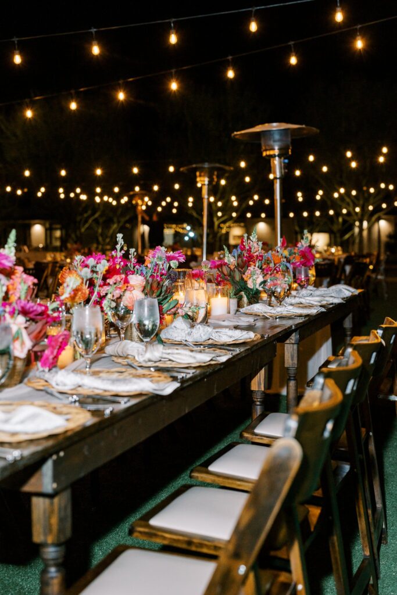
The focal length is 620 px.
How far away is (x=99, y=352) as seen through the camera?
231 centimetres

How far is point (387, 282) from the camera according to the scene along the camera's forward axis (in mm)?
19344

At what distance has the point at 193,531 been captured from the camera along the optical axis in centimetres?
166

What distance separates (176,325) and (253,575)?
51.7 inches

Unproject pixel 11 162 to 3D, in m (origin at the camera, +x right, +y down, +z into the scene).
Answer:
(-6.03, -4.33, 19.92)

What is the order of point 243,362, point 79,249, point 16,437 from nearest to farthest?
point 16,437 → point 243,362 → point 79,249

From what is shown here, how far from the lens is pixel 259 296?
3975mm

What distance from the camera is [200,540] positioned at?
1.60m

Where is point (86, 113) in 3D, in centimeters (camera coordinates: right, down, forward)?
(-362, -599, 2009)

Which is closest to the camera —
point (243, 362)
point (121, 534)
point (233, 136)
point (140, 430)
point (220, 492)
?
point (140, 430)

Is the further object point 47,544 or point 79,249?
point 79,249

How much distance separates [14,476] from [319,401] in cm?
72

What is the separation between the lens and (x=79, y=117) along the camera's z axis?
19.9 metres

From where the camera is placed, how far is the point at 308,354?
16.5 feet

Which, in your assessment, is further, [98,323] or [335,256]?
[335,256]

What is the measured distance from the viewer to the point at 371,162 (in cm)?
2320

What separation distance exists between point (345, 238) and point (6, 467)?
93.0 ft

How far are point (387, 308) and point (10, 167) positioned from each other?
13514 mm

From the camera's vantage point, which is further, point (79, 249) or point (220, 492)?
point (79, 249)

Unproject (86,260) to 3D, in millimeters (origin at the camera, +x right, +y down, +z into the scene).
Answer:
(-412, -138, 2271)

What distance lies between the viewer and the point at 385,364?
2662mm

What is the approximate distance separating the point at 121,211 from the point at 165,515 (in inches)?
1085

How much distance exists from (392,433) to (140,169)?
844 inches
